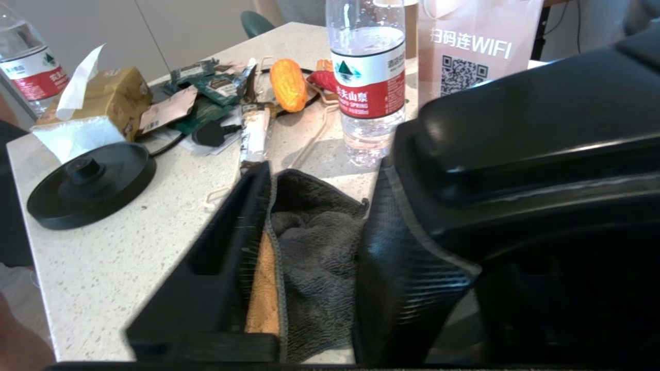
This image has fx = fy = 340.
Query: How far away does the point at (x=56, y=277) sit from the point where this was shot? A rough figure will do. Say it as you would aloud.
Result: thirty centimetres
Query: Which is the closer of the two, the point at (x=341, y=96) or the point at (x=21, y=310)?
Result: the point at (x=341, y=96)
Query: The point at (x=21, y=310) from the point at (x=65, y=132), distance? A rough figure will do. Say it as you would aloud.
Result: one hundred forty centimetres
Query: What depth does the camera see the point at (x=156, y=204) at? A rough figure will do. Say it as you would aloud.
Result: thirty-six centimetres
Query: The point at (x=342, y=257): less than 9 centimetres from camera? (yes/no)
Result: no
